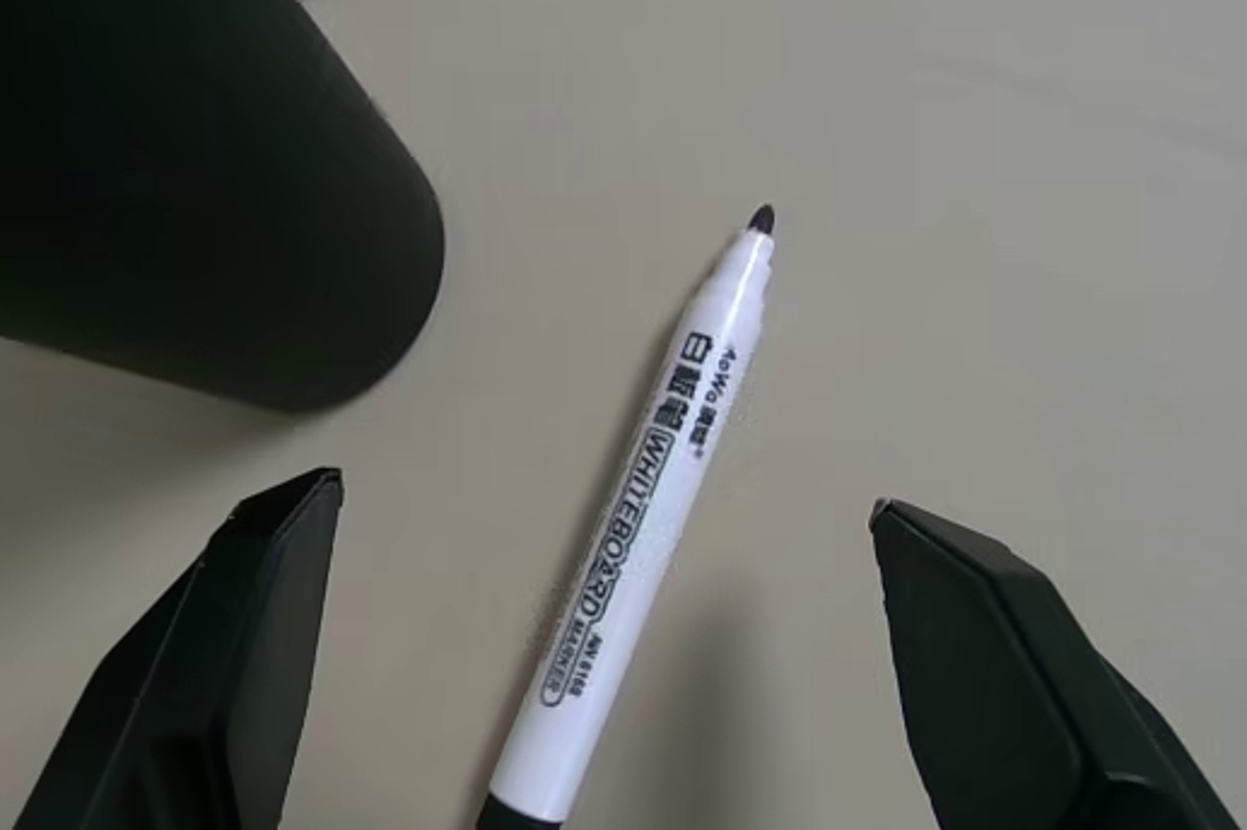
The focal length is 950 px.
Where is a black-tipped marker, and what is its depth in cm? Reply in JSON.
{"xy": [630, 544], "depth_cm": 15.8}
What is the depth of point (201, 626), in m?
0.092
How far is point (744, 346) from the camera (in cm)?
15.9
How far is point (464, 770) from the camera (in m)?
0.173
